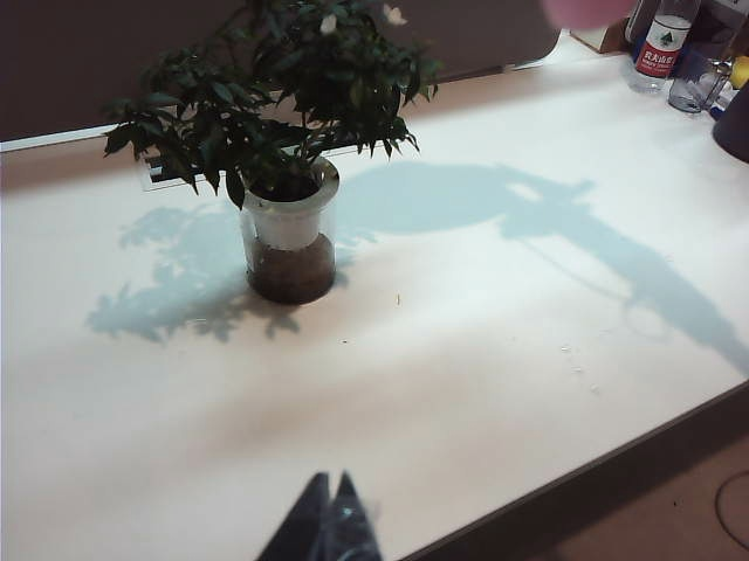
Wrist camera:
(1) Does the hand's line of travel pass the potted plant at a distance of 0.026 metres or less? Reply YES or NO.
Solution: NO
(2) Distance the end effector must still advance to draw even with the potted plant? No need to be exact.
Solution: 0.39 metres
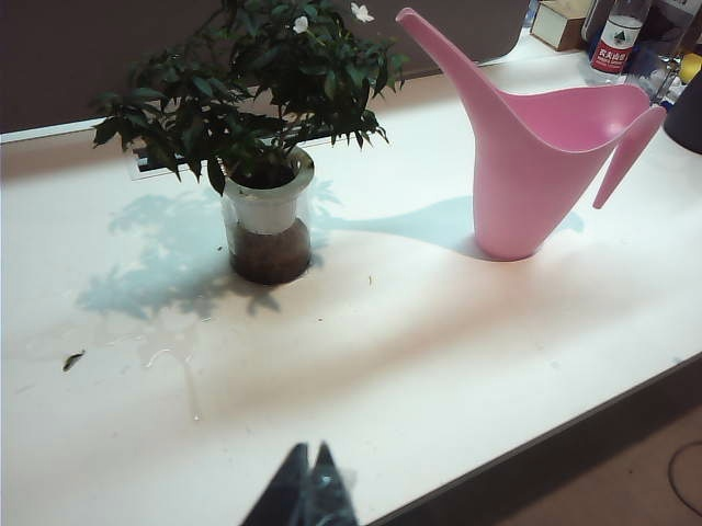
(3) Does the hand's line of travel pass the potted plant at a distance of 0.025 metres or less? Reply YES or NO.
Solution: NO
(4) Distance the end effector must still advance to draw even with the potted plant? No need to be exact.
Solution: 0.40 metres
